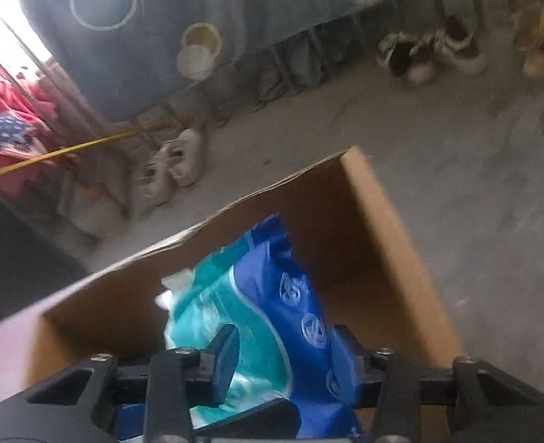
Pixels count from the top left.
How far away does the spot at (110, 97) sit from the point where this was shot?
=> Looks like 1.182 m.
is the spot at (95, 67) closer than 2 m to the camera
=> yes
